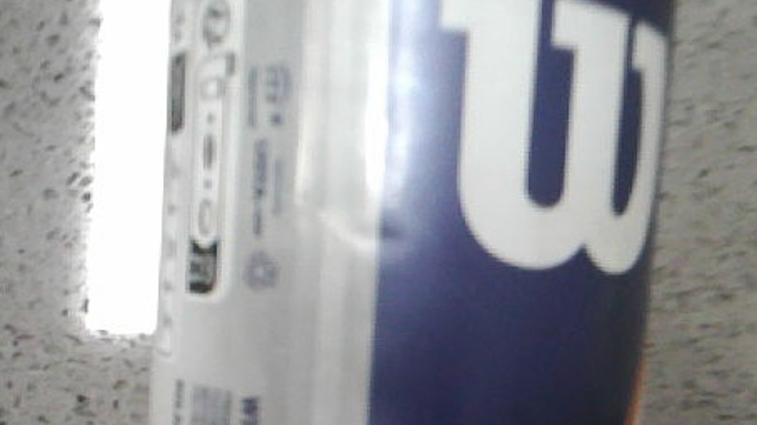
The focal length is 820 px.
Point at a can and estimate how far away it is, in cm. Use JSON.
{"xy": [419, 94], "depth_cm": 7.9}
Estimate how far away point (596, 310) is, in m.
0.087
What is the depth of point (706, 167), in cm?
17.0
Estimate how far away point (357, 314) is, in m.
0.081
